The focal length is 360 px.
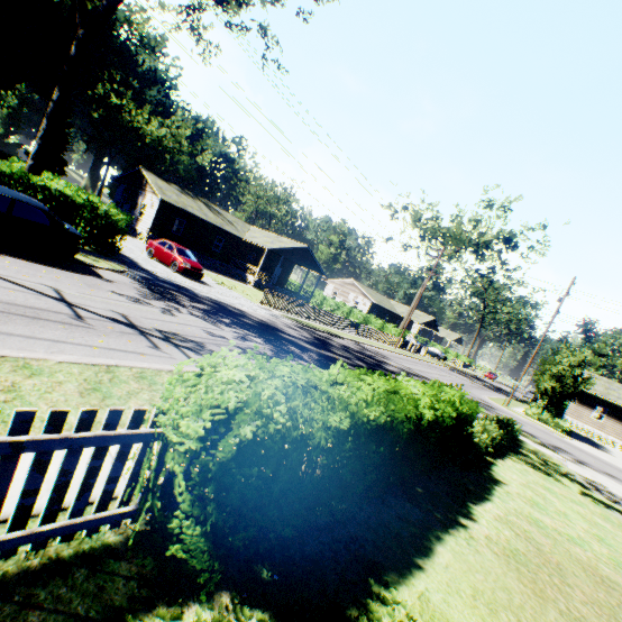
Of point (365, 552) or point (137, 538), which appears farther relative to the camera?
point (365, 552)

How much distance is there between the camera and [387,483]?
230 inches

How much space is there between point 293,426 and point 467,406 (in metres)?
6.57

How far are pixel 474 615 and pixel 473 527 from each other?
8.06ft

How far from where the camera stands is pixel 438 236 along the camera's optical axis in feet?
178

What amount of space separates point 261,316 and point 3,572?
18093 millimetres

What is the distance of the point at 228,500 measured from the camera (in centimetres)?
287

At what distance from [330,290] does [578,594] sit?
61988mm

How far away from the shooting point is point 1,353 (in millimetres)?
4996

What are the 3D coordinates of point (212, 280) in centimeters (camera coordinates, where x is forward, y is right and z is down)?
(2836, -780, -236)

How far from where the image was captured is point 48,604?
2.36 metres

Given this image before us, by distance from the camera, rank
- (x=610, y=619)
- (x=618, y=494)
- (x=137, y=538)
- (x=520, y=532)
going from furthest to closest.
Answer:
(x=618, y=494)
(x=520, y=532)
(x=610, y=619)
(x=137, y=538)

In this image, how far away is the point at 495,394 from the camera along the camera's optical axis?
133 ft

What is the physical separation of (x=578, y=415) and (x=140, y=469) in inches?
1897

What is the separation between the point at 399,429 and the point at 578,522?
799 centimetres

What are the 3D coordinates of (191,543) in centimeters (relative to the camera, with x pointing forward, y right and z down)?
(269, -94, 183)

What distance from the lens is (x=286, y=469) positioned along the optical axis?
322 centimetres

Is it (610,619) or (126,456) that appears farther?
(610,619)

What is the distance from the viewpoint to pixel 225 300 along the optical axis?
20.0 meters

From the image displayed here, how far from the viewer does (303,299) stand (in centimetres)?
4566

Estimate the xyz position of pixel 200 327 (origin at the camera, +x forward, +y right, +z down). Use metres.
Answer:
(11.89, -3.71, 0.58)

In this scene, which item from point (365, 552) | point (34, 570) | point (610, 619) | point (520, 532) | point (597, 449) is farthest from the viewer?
point (597, 449)

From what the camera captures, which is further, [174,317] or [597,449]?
[597,449]
